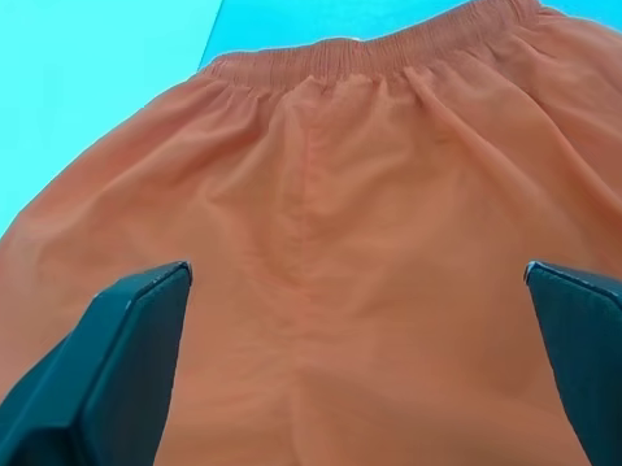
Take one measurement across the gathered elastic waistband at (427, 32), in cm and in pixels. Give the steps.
Physical size: about 19.6 cm
Opposite edges: (235, 83), (539, 3)
Apparent size = sqrt((539 - 235)^2 + (83 - 3)^2) = 314 px
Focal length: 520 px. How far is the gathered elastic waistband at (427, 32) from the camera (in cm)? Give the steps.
Depth = focal length * physical size / apparent size = 520 * 19.6 / 314 = 32.5 cm
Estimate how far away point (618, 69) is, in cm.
25.6
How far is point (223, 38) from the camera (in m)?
0.43
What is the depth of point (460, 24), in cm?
31.4
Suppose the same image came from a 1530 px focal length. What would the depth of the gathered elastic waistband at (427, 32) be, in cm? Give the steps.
Depth = focal length * physical size / apparent size = 1530 * 19.6 / 314 = 95.5 cm
